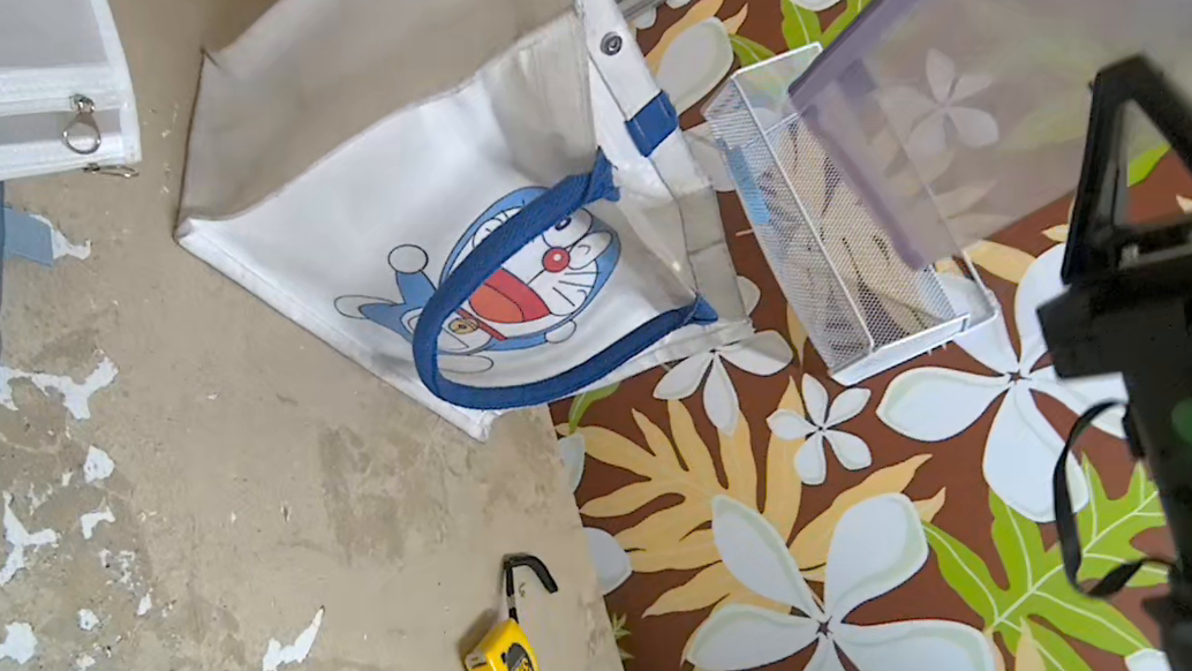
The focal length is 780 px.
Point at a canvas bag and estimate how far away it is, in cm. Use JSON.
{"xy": [446, 186], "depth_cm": 41.2}
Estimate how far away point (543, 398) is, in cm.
52.6
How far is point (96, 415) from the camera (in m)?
0.334
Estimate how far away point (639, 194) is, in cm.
39.9
